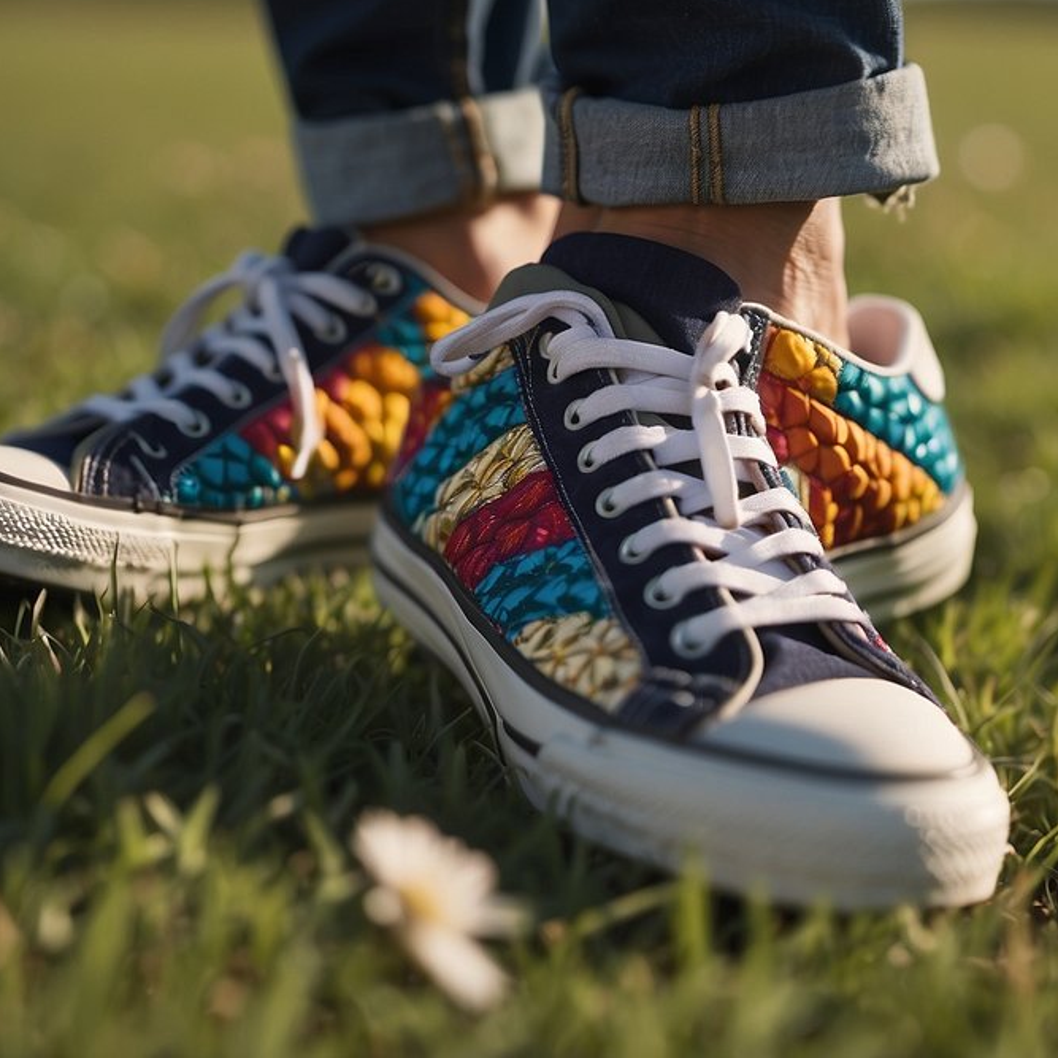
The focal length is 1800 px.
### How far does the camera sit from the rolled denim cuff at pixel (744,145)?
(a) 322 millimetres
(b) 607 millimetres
(b) 607 millimetres

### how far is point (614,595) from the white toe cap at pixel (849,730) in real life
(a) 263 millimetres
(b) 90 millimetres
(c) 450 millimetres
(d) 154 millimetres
(b) 90 millimetres

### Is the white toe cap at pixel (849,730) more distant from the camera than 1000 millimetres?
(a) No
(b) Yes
(a) No

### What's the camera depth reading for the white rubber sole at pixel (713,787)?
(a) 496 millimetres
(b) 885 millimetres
(a) 496 millimetres

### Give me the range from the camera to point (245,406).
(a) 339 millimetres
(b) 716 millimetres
(b) 716 millimetres

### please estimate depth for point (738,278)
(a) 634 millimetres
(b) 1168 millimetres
(a) 634 millimetres

